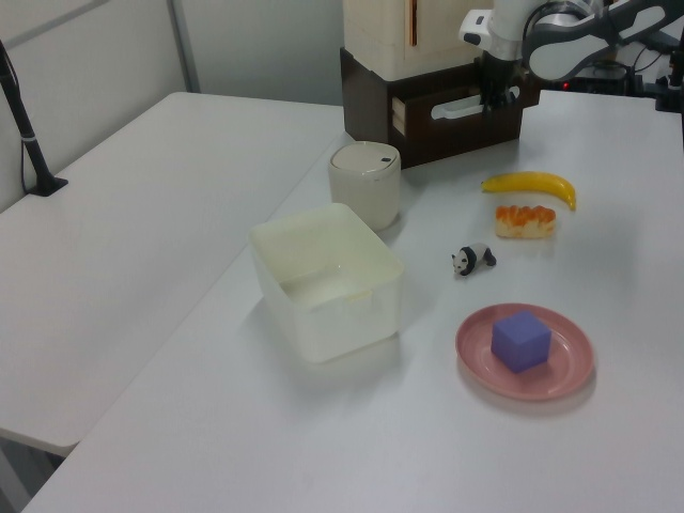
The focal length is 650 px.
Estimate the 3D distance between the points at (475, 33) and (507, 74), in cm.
10.5
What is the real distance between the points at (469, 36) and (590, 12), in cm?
21.6
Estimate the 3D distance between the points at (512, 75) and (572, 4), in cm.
20.5
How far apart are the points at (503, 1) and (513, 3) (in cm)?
1.9
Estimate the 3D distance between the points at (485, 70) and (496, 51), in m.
0.062
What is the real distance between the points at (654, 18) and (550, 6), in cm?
17.7
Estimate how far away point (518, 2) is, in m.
1.067
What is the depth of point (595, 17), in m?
0.972
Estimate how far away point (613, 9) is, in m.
0.952
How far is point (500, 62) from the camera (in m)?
1.194
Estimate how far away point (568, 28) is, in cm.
100.4
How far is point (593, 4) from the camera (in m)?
1.050
